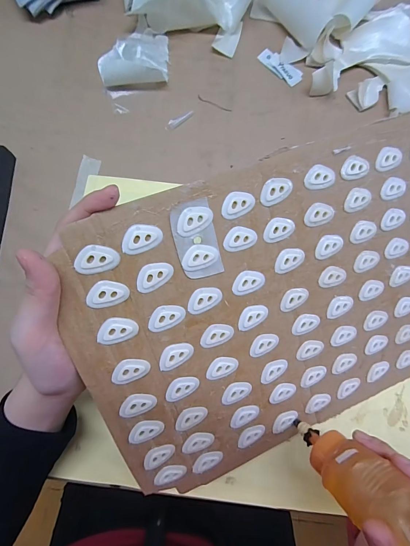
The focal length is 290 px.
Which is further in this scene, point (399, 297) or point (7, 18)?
point (7, 18)

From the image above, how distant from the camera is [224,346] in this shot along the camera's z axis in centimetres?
22.0

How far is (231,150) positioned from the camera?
34.5cm

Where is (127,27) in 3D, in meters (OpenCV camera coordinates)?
(-0.104, -0.328, 0.385)

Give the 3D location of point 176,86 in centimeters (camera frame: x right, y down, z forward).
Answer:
(-3.6, -23.6, 36.5)

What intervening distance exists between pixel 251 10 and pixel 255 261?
0.40 metres

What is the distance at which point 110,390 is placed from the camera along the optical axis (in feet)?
0.66

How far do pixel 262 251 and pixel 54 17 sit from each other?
1.455 ft

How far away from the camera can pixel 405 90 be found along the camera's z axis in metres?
0.35

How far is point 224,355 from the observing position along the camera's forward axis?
221 millimetres

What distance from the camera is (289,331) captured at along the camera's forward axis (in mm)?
237

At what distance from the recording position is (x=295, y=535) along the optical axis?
429 mm

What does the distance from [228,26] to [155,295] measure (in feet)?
1.28

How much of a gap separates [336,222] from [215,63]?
288mm

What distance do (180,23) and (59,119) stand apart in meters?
0.20

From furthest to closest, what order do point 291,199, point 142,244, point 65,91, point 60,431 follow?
point 65,91 → point 60,431 → point 291,199 → point 142,244

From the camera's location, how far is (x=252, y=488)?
27.0 centimetres

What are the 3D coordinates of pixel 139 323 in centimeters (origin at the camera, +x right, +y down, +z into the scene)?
(-4.4, 3.5, 19.7)

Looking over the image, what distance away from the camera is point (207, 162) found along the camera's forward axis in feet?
1.12

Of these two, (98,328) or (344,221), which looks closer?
(98,328)

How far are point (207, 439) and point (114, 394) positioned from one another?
0.09 metres

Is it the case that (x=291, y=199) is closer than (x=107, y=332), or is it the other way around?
(x=107, y=332)

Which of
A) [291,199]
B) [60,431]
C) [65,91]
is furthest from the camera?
[65,91]
